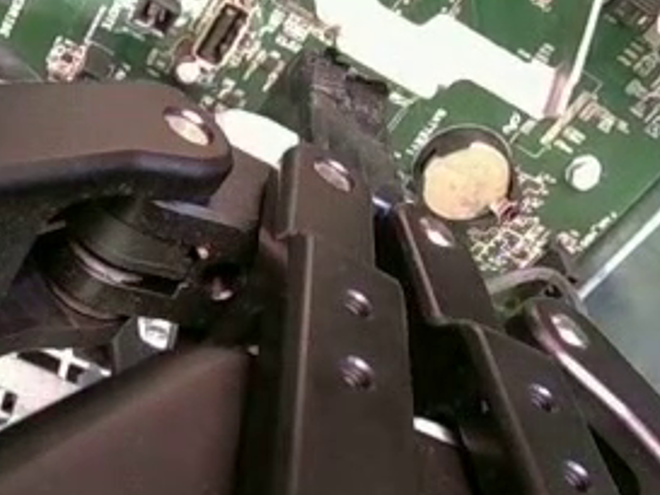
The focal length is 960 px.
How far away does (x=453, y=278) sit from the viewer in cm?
12.7

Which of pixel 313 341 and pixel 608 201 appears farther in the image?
pixel 608 201

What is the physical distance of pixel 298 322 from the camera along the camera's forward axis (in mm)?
92

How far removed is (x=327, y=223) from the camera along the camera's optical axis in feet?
0.391

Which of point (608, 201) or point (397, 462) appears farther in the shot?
point (608, 201)

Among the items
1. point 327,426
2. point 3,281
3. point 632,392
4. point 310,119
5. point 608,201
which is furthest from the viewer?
point 608,201

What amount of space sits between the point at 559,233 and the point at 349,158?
109mm

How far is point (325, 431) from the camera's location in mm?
79

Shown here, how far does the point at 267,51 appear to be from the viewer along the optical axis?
204mm

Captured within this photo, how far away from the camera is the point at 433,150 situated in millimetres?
216

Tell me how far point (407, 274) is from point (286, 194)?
0.74 inches

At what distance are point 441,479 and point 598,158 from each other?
14.5 cm

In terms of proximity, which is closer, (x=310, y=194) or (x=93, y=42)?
(x=310, y=194)

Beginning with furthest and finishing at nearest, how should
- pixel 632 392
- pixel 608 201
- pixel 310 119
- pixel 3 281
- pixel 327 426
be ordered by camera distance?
1. pixel 608 201
2. pixel 310 119
3. pixel 632 392
4. pixel 3 281
5. pixel 327 426

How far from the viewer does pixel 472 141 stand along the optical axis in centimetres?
21.4

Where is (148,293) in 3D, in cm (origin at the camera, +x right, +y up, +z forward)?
(-2.2, -0.6, 11.7)

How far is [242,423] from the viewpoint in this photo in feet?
0.279

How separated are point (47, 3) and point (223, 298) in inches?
3.99

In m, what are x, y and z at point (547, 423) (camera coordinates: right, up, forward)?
(0.022, -0.018, 0.098)

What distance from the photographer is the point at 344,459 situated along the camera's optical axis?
78mm

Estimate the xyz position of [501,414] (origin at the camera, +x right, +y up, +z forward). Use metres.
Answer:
(0.017, -0.017, 0.097)

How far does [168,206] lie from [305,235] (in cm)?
1.7

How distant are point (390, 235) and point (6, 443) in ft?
0.239
